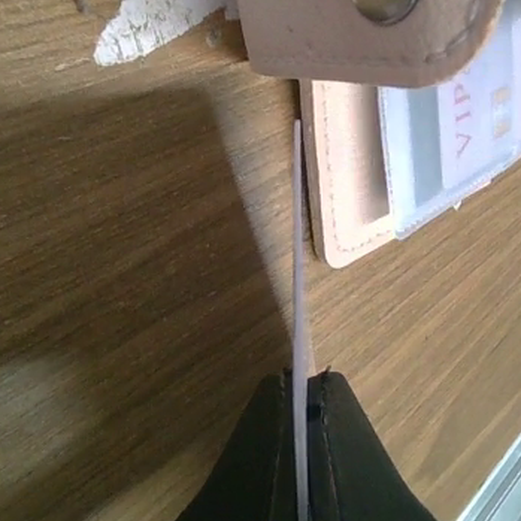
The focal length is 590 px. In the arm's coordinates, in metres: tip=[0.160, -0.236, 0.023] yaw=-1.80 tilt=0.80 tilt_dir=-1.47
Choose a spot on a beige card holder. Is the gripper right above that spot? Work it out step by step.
Beige card holder: pixel (308, 33)
Where the gripper would land: (240, 374)
Offset right in the picture ≈ -0.004 m
Offset up in the picture ≈ 0.059 m
Picture right, in the arm's axes = (cos(yaw), sin(yaw)) = (cos(-1.80), sin(-1.80)) = (-0.227, -0.974)
Picture up, in the arm's axes = (-sin(yaw), cos(yaw)) = (0.974, -0.227)
Move = offset right × picture right + offset up × picture up = -0.004 × (-0.227, -0.974) + 0.059 × (0.974, -0.227) = (0.058, -0.009) m
New position = tip + move = (0.160, -0.236) + (0.058, -0.009) = (0.218, -0.245) m
Distance to move = √(0.058² + (-0.009)²) = 0.059 m
Lined up (within 0.02 m)? 0.059 ≥ 0.02, so no
